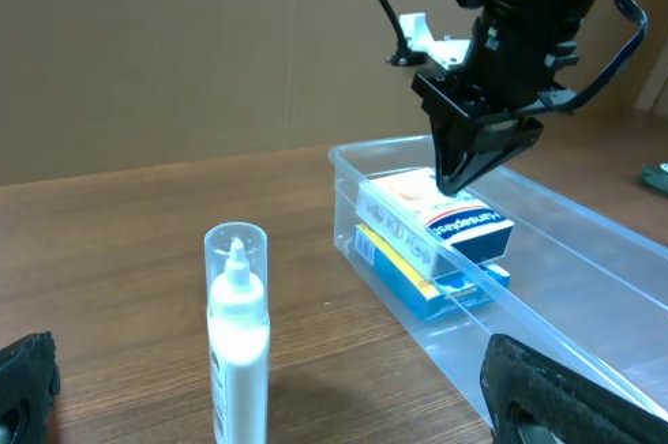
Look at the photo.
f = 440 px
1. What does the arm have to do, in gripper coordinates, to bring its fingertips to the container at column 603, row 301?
right by 236 mm; down by 130 mm; forward by 178 mm
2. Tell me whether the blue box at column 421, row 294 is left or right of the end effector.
right
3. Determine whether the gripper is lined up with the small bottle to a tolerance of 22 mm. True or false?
false
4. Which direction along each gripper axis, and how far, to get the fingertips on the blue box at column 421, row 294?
right by 106 mm; down by 127 mm; forward by 182 mm
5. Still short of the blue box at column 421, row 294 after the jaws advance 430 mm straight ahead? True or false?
false
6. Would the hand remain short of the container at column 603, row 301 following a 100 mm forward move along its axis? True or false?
true
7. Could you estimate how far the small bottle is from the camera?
193 mm
